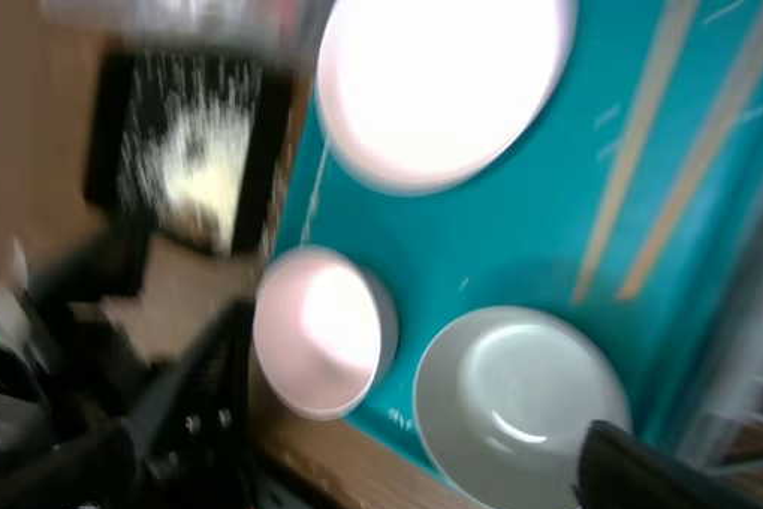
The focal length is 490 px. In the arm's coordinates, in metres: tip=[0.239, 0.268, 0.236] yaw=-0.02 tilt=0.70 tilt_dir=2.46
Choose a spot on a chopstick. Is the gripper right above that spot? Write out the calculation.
Chopstick: at (760, 50)
Spot straight below the gripper: (576, 319)
Offset right in the picture ≈ 0.084 m
Offset up in the picture ≈ 0.142 m
Picture right, in the arm's axes = (cos(yaw), sin(yaw)) = (cos(-0.02), sin(-0.02)) = (1.000, -0.020)
Picture up, in the arm's axes = (-sin(yaw), cos(yaw)) = (0.020, 1.000)
Move = offset right × picture right + offset up × picture up = 0.084 × (1.000, -0.020) + 0.142 × (0.020, 1.000) = (0.087, 0.140) m
Goal = tip + move = (0.239, 0.268) + (0.087, 0.140) = (0.326, 0.408) m
Length of the move = √(0.087² + 0.140²) = 0.165 m
Lined up (within 0.02 m)? 0.165 ≥ 0.02, so no
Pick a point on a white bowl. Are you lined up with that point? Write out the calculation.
White bowl: at (325, 315)
Spot straight below the gripper: (576, 319)
Offset right in the picture ≈ -0.189 m
Offset up in the picture ≈ -0.011 m
Picture right, in the arm's axes = (cos(yaw), sin(yaw)) = (cos(-0.02), sin(-0.02)) = (1.000, -0.020)
Picture up, in the arm's axes = (-sin(yaw), cos(yaw)) = (0.020, 1.000)
Move = offset right × picture right + offset up × picture up = -0.189 × (1.000, -0.020) + (-0.011) × (0.020, 1.000) = (-0.189, -0.007) m
Goal = tip + move = (0.239, 0.268) + (-0.189, -0.007) = (0.050, 0.261) m
Length of the move = √((-0.189)² + (-0.007)²) = 0.189 m
Lined up (within 0.02 m)? 0.189 ≥ 0.02, so no
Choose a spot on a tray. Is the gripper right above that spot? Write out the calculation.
Tray: at (469, 247)
Spot straight below the gripper: (576, 319)
Offset right in the picture ≈ -0.069 m
Offset up in the picture ≈ 0.044 m
Picture right, in the arm's axes = (cos(yaw), sin(yaw)) = (cos(-0.02), sin(-0.02)) = (1.000, -0.020)
Picture up, in the arm's axes = (-sin(yaw), cos(yaw)) = (0.020, 1.000)
Move = offset right × picture right + offset up × picture up = -0.069 × (1.000, -0.020) + 0.044 × (0.020, 1.000) = (-0.068, 0.045) m
Goal = tip + move = (0.239, 0.268) + (-0.068, 0.045) = (0.171, 0.313) m
Length of the move = √((-0.068)² + 0.045²) = 0.082 m
Lined up (within 0.02 m)? 0.082 ≥ 0.02, so no
